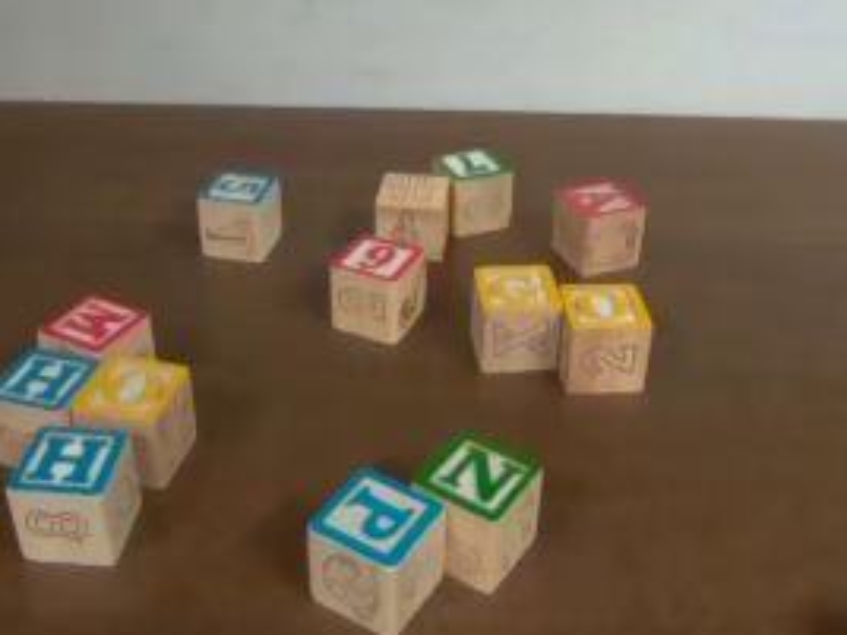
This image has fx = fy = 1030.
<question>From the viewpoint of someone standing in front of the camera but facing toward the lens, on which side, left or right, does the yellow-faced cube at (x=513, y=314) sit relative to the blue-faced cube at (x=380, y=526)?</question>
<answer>left</answer>
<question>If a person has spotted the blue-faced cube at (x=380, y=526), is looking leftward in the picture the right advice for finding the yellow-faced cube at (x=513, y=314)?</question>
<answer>no</answer>
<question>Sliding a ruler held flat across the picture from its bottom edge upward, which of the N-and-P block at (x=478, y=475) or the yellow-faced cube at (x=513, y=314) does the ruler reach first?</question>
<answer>the N-and-P block</answer>
